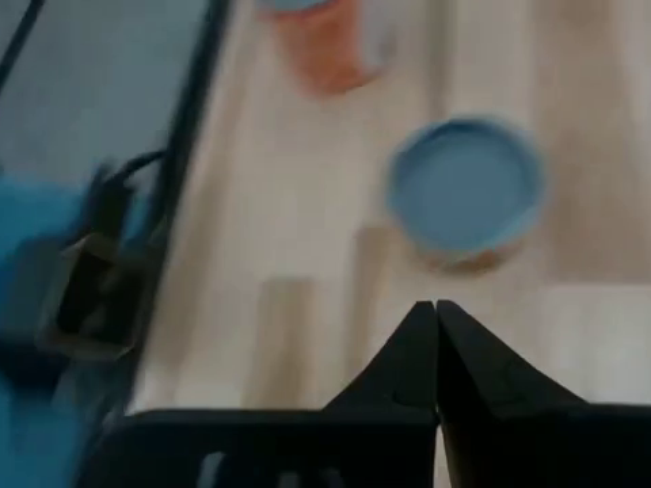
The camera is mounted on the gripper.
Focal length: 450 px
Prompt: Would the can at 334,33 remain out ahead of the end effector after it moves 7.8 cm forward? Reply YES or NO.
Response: YES

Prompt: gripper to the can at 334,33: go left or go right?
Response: left

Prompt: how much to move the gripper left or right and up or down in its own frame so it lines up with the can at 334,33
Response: 3.9 cm to the left, 7.9 cm up

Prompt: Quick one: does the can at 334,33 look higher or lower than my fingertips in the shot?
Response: higher

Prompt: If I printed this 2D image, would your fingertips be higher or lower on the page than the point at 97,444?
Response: higher

